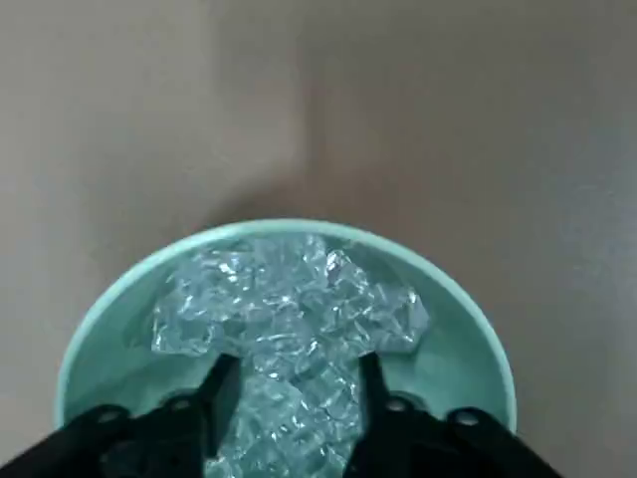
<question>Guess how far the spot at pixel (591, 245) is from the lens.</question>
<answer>162 mm</answer>
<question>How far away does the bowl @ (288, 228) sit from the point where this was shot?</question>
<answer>109 mm</answer>
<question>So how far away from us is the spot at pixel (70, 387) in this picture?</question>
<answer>107 mm</answer>
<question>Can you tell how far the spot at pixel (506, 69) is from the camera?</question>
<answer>143 mm</answer>
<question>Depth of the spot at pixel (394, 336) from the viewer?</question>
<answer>141 mm</answer>
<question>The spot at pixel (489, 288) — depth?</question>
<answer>165 mm</answer>
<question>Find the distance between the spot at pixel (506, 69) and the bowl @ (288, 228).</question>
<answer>105 mm</answer>
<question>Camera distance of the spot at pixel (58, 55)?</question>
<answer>137 mm</answer>
